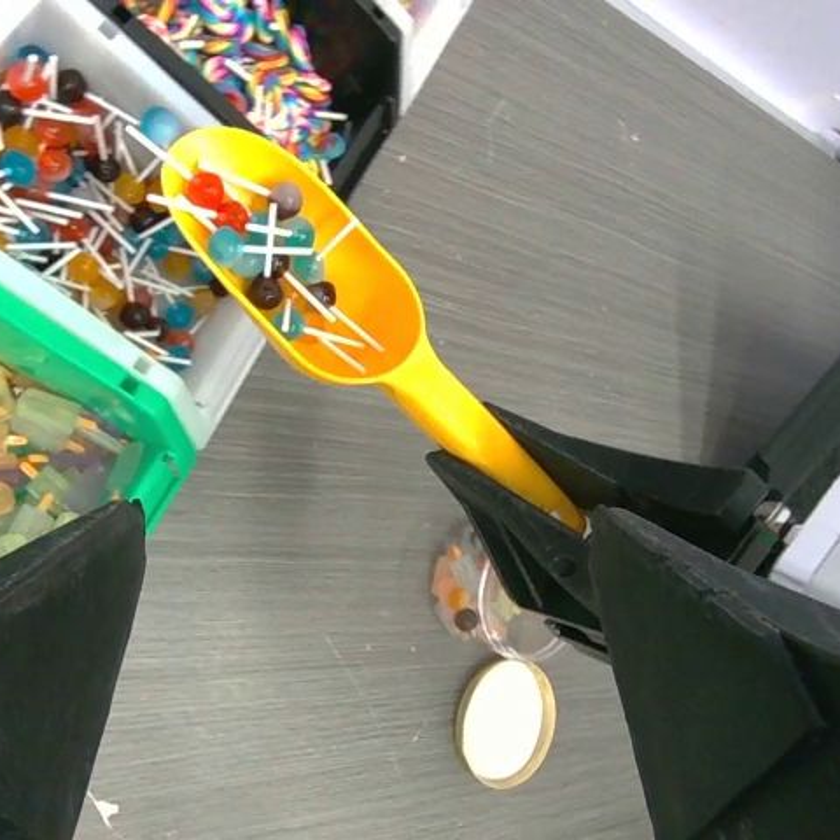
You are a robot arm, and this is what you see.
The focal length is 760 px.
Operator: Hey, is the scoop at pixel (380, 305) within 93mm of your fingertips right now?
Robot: Nope
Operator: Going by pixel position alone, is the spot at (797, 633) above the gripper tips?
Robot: Nope
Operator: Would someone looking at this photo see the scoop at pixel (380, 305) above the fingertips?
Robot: Yep
